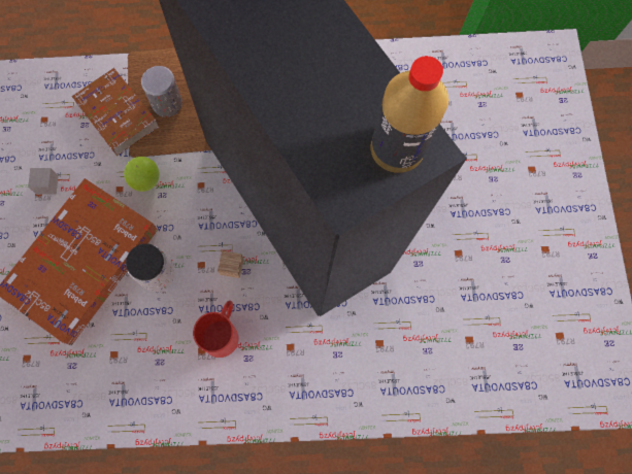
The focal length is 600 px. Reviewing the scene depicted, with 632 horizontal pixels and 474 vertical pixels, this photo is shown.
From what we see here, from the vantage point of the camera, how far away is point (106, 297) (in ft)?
4.217

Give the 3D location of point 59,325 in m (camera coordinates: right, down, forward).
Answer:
(-0.532, 0.183, 1.220)

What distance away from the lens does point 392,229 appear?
867mm

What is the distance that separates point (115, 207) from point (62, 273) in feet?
0.592

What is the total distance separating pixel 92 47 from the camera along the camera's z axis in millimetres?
2506

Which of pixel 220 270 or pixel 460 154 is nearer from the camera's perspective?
pixel 460 154

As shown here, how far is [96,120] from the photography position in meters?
1.371

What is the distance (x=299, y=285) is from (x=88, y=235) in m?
0.469

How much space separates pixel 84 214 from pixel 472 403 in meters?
0.912

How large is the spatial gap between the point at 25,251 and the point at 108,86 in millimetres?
431

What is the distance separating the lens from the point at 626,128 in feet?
8.086

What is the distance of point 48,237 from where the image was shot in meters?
1.272

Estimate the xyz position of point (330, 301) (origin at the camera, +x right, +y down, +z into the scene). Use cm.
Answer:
(2.7, 12.4, 116.9)

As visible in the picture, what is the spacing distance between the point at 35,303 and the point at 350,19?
0.879 m

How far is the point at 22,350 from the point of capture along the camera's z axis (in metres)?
1.254

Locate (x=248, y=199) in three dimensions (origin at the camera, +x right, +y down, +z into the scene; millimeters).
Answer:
(-141, -79, 1264)

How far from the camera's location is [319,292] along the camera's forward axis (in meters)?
1.079

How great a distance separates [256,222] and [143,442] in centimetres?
52.2

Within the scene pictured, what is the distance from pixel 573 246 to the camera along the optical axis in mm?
1356
